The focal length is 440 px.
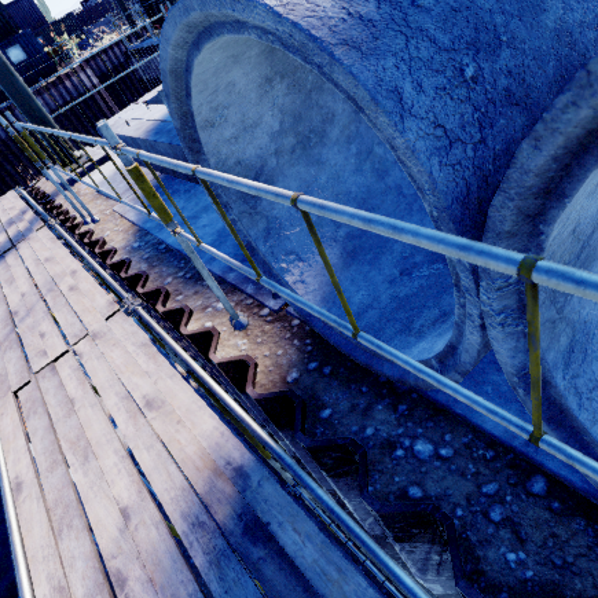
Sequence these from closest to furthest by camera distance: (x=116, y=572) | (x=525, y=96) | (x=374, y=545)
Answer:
1. (x=525, y=96)
2. (x=374, y=545)
3. (x=116, y=572)

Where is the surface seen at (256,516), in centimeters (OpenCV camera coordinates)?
(-21, 109, 211)

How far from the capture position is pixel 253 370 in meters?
2.67

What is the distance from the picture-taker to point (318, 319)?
2.55m

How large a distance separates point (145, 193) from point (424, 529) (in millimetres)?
2166

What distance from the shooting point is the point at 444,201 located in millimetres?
1083

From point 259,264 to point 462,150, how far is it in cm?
166

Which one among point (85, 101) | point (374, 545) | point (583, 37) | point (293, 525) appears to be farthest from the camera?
point (85, 101)

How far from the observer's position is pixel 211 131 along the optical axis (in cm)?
217

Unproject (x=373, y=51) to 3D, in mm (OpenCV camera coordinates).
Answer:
(178, -573, 1090)

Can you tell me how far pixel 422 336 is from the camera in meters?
2.09

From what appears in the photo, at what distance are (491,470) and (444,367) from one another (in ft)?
1.57

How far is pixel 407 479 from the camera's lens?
182 cm

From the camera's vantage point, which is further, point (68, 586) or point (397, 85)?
point (68, 586)

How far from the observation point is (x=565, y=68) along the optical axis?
1.24m

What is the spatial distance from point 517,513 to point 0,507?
9.08 meters

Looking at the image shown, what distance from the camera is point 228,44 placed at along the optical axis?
1784mm

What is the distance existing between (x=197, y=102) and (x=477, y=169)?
133 centimetres

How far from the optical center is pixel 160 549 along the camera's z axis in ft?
7.04

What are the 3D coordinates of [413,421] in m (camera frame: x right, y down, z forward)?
(0.54, 0.59, 2.01)

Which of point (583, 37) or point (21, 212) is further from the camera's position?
point (21, 212)

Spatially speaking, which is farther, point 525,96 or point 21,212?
point 21,212

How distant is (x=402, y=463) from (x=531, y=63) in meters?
1.52
